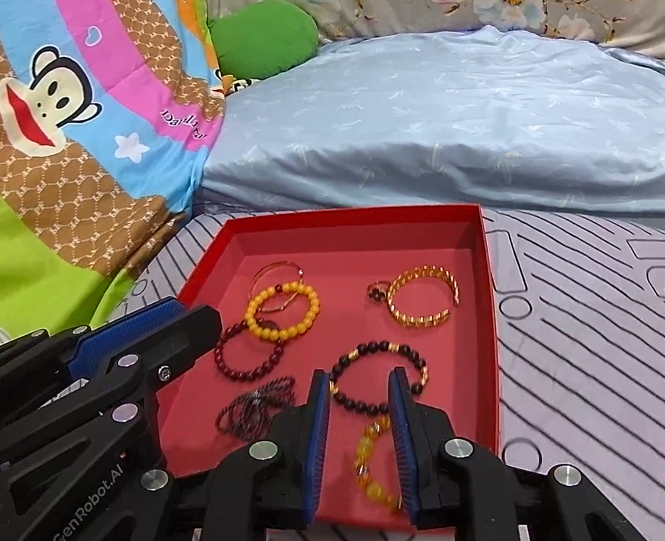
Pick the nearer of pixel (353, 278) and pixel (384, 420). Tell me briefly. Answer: Looks like pixel (384, 420).
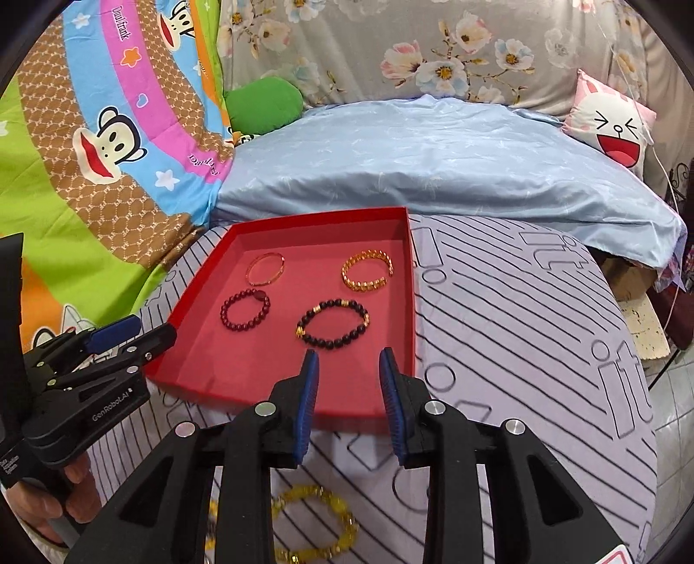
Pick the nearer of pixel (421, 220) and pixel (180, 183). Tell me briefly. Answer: Looks like pixel (421, 220).
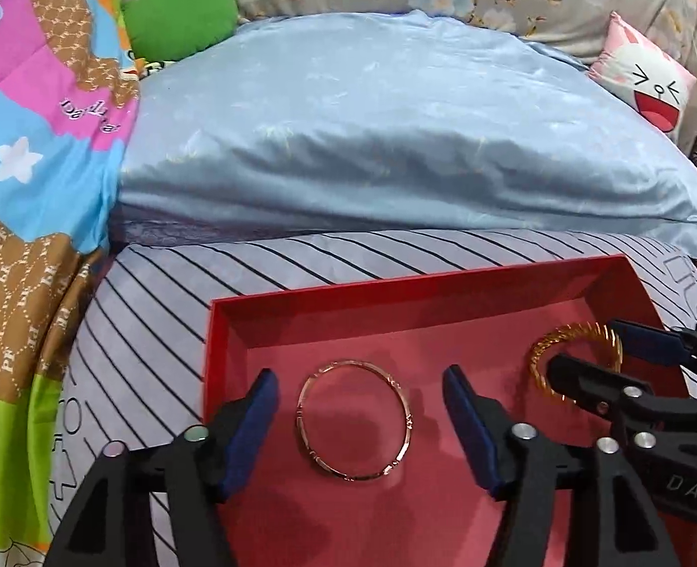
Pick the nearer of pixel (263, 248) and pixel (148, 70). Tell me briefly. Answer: Looks like pixel (263, 248).
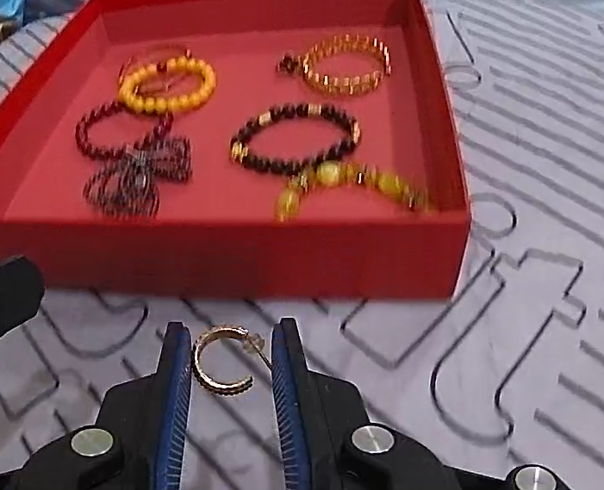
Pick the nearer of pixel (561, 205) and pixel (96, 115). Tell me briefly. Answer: Looks like pixel (561, 205).
